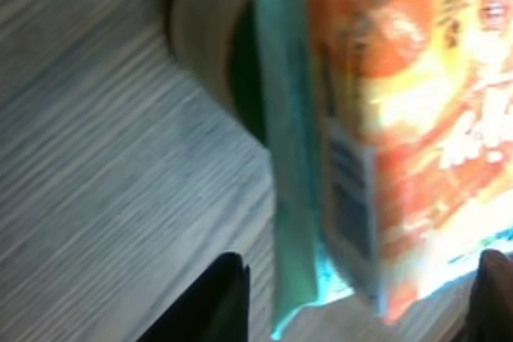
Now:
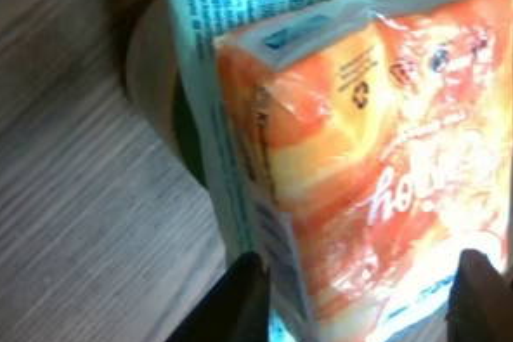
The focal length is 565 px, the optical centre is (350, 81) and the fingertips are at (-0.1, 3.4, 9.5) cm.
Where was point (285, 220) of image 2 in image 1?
[366, 154]
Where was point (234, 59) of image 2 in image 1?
out of view
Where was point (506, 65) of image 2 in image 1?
out of view
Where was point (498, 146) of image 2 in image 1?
out of view
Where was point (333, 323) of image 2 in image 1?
[395, 264]
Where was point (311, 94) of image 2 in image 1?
[411, 26]
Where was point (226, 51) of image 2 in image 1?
out of view
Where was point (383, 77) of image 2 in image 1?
[474, 19]
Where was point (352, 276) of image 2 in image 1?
[420, 218]
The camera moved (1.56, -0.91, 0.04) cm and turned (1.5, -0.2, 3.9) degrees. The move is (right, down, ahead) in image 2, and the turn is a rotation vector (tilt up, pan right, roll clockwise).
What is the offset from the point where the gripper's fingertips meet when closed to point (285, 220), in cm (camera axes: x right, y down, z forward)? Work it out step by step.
Match in image 1: (366, 154)
Lens distortion: small
With the camera's turn undone = (366, 154) rotated by (-1.5, 0.2, -3.9) degrees = (373, 168)
Parallax in x = 373 - 285 = 88 px
Pixels from centre = 373 - 350 = 23 px
Depth = (focal length * move right - pixels from centre * move ahead) / parallax = (565 * 1.56 - 23 * 0.04) / 88 = (881.4 - 0.92) / 88 = 880.48 / 88 = 10.0 cm
Right of the camera = (x - centre x) * depth / focal length = (285 - 350) * 10.0 / 565 = -1.2 cm
Down from the camera = (y - centre y) * depth / focal length = (220 - 81) * 10.0 / 565 = 2.5 cm
From the fingertips = (right, down, depth) - fingertips = (-1.2, 2.5, 10.0) - (-0.1, 3.4, 9.5) = (-1.1, -0.9, 0.5) cm
Would the fingertips close on that exact spot? maybe
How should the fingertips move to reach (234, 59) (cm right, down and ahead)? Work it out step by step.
Match in image 1: out of view, so can't triangulate
Estimated depth: about 9.3 cm
Right of the camera = (x - centre x) * depth / focal length = (234 - 350) * 9.3 / 565 = -1.9 cm
Down from the camera = (y - centre y) * depth / focal length = (59 - 81) * 9.3 / 565 = -0.4 cm
From the fingertips = (right, down, depth) - fingertips = (-1.9, -0.4, 9.3) - (-0.1, 3.4, 9.5) = (-1.8, -3.8, -0.2) cm
Would the fingertips close on that exact spot? no
